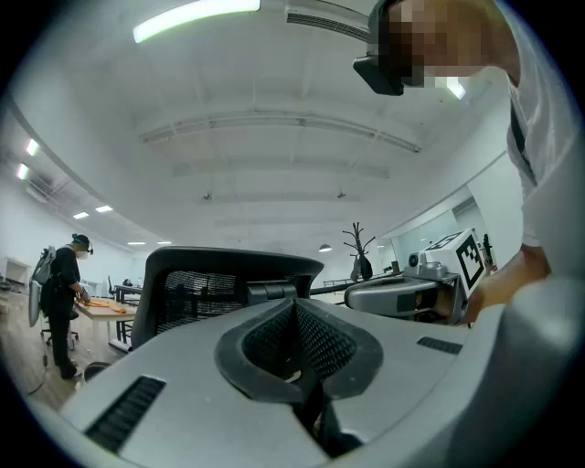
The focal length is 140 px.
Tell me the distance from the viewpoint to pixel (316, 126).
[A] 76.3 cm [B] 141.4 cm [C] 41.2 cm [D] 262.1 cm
D
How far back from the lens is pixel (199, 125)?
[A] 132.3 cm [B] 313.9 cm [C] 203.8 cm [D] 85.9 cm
C
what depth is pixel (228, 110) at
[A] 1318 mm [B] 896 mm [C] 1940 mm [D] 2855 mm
C
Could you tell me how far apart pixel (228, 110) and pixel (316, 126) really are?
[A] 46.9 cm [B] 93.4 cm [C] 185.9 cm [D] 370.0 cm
C
